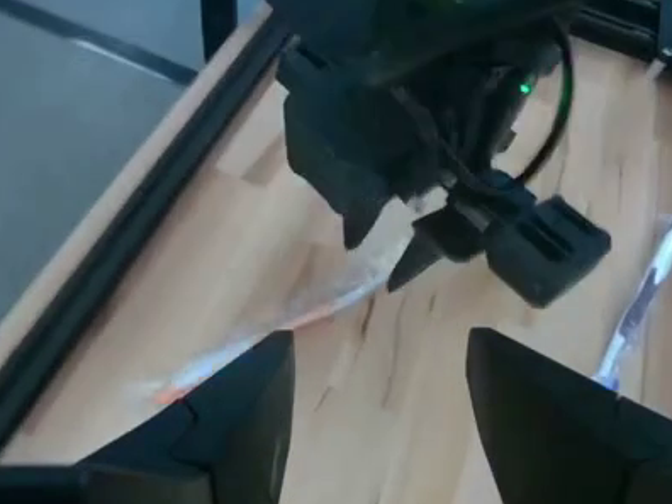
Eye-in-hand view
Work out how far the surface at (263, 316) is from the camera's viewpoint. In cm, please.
33.4 cm
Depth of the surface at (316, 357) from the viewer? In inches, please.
12.8 in
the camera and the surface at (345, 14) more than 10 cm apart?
Yes
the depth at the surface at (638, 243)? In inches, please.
15.8 in
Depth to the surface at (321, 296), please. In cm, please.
34.7 cm
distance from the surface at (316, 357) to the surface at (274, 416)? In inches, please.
9.7 in
